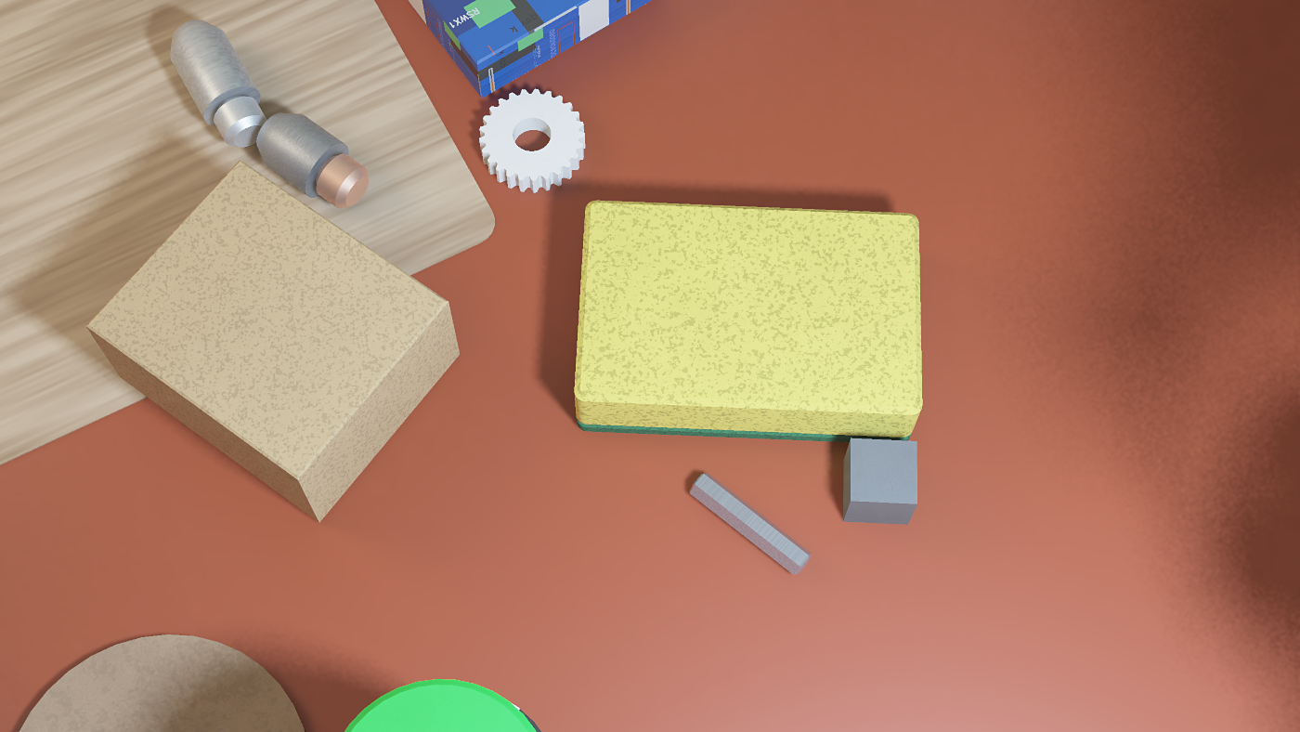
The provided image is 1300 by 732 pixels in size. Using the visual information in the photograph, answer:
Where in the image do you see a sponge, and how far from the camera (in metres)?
[748,322], 0.606 metres

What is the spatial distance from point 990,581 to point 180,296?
28.2 centimetres

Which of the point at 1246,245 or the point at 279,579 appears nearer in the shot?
the point at 279,579

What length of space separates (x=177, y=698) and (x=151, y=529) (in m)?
0.060

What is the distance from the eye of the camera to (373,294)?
0.592m

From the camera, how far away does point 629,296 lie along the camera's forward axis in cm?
60.9

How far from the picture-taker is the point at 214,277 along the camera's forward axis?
23.39 inches

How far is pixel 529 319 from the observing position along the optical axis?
2.099ft

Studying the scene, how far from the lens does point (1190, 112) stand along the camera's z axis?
67.5 centimetres

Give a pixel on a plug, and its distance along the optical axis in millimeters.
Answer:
(311, 159), 637 millimeters

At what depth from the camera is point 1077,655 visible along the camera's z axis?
0.596 metres

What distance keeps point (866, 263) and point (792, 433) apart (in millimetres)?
63

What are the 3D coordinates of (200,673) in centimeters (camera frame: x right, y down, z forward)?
(-14.5, 9.9, 58.6)

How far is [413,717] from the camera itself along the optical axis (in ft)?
1.602

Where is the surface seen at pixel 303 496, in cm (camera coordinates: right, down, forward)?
(-11.2, 4.2, 58.7)

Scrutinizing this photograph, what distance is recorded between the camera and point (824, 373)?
0.600 m

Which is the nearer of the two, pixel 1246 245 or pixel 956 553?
pixel 956 553

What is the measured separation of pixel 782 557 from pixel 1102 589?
0.351 ft

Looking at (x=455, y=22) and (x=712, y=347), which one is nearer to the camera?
(x=712, y=347)
